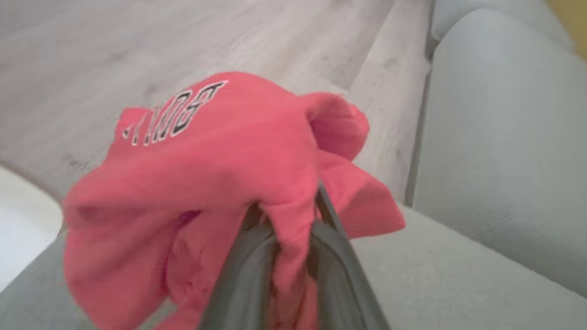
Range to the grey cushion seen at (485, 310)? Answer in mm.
308
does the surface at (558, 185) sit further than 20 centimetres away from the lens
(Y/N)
Y
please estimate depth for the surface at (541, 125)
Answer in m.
0.642
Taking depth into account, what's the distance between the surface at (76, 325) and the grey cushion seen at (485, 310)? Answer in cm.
36.0
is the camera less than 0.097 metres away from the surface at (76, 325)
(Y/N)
N
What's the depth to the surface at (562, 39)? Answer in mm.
1238
